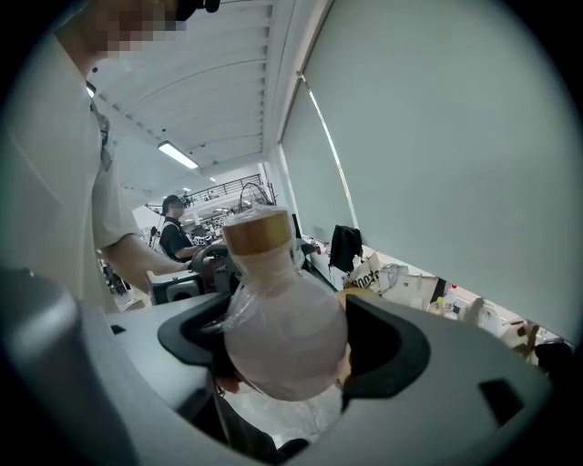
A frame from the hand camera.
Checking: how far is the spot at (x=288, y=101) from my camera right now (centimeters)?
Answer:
The depth is 151.0 centimeters.
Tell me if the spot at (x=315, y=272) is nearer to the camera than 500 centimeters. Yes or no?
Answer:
yes
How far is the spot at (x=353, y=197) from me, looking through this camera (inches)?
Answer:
Its depth is about 46.4 inches.
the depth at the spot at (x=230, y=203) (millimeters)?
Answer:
4429 millimeters from the camera.
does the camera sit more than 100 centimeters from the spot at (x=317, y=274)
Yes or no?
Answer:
yes
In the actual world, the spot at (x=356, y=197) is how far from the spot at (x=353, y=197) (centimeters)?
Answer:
Approximately 4.0 centimeters.
